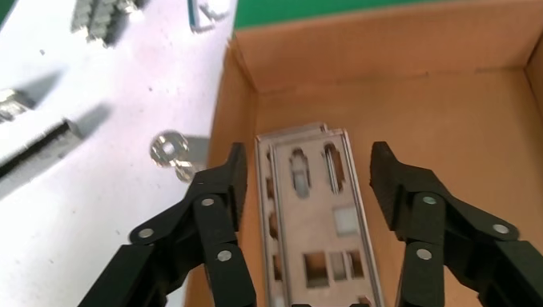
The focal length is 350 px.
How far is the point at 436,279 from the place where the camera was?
0.083m

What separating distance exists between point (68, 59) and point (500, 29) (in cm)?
53.8

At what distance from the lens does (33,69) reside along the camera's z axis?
52.0 cm

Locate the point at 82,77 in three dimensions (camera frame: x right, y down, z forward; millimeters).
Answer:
(-262, -105, 487)

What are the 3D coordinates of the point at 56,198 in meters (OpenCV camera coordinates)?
(-0.247, 0.052, 0.409)

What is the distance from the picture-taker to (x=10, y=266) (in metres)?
0.385

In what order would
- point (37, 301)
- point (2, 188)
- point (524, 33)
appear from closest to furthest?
point (524, 33) → point (37, 301) → point (2, 188)

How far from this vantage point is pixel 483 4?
0.173 m

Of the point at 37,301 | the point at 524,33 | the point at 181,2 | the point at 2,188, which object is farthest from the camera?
the point at 181,2

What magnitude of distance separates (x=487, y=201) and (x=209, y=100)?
12.11 inches

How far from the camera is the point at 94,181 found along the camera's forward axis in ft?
1.330

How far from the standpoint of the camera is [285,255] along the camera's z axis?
0.624ft

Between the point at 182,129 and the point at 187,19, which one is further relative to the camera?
the point at 187,19

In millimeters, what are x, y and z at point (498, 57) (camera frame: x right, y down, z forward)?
(138, -58, 204)

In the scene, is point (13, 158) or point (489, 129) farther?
point (13, 158)

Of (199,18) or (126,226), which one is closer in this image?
(126,226)

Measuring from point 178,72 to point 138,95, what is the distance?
0.058 metres

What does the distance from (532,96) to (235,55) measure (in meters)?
0.183

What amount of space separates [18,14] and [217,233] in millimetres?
695

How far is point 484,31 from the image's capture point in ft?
0.614

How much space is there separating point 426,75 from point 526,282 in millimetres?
167

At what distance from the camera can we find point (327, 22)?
0.634ft

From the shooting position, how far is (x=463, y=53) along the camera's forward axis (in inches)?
8.00
